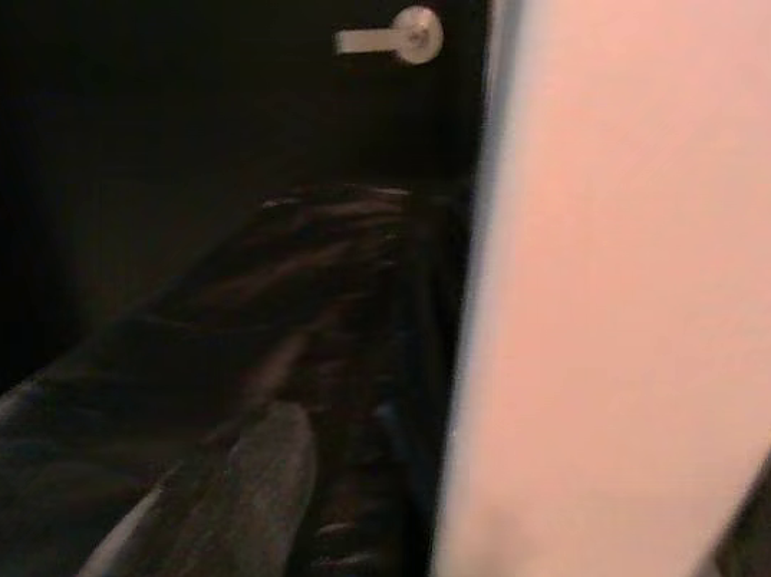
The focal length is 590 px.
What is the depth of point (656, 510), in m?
0.078
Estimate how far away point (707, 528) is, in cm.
7.9
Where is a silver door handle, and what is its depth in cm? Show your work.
Position in the image: (396, 36)
Opposite edges: (335, 35), (442, 35)
Apparent size = 442 - 335 = 107 px
Actual size: about 11.8 cm
Depth = focal length * actual size / apparent size = 590 * 11.8 / 107 = 65.1 cm
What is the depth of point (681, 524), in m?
0.079
